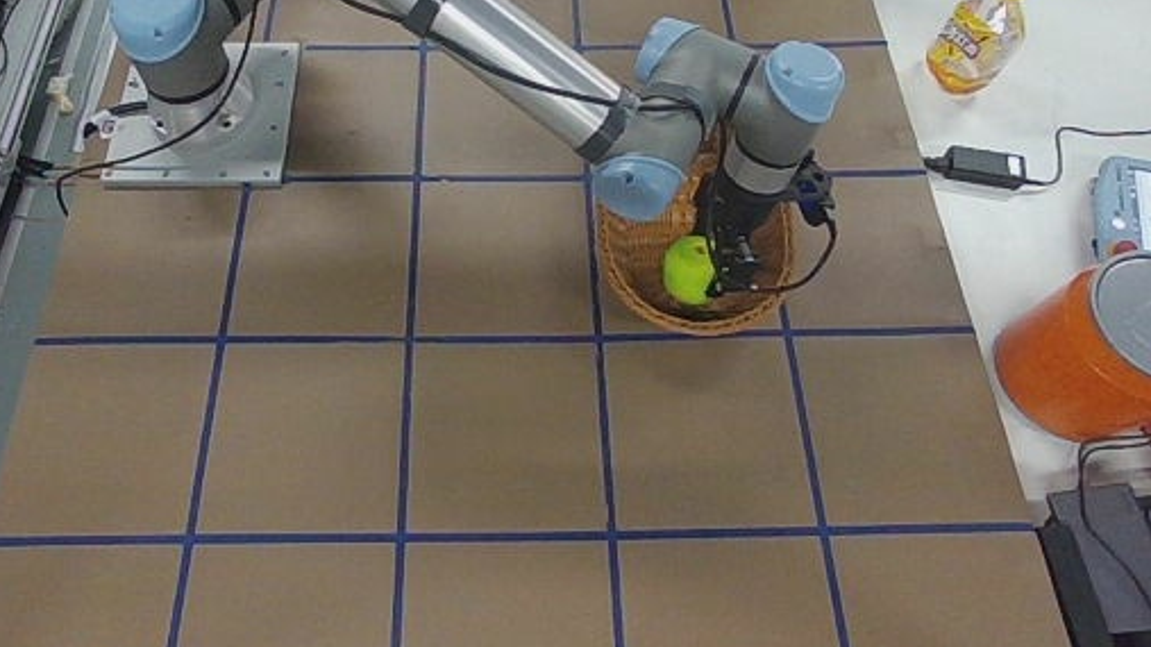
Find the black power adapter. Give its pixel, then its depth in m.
(979, 166), 1.256 m
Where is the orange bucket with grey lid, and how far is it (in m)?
(1131, 341), 0.920 m
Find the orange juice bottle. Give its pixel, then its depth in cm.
(979, 41), 126.2 cm
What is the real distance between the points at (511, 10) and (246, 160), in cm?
57.5
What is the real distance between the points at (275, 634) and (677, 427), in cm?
50.6
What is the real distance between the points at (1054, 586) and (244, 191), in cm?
109.3
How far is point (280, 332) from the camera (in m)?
1.070
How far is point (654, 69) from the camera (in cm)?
84.3
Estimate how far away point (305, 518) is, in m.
0.958
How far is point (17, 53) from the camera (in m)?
2.159
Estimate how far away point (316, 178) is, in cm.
118.8
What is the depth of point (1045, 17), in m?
1.431
